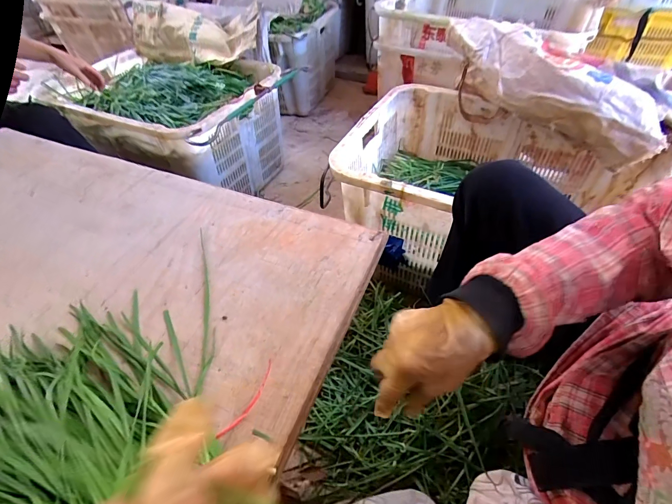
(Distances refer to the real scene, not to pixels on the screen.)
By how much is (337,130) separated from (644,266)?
4.260ft

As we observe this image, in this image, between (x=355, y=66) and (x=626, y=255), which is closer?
(x=626, y=255)

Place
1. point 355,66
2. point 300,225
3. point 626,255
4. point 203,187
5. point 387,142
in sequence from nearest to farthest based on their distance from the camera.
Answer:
point 626,255 → point 300,225 → point 203,187 → point 387,142 → point 355,66

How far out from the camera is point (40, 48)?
1016 mm

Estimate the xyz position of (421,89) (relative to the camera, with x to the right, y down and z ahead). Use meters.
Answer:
(0.229, -0.438, 0.934)

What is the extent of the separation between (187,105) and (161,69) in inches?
8.24

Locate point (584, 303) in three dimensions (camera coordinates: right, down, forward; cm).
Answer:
(22.2, 4.6, 31.1)

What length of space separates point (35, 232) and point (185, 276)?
29.3 cm

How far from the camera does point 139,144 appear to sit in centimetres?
96.0

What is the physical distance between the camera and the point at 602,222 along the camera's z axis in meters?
0.33

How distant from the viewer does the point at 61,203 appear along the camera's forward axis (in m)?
0.61

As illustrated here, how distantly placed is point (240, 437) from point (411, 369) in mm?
193

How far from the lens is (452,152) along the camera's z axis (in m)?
1.02

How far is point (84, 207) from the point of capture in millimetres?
596

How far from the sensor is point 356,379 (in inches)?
29.11

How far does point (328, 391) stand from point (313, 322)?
37.5 cm

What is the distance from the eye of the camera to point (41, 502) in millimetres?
282

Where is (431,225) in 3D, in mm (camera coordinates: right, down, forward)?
(193, -53, 704)

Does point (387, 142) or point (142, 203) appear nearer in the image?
point (142, 203)

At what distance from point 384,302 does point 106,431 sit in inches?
24.09

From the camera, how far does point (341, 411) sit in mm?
701

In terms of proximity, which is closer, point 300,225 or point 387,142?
point 300,225

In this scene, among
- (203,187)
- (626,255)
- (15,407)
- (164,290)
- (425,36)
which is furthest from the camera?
(425,36)
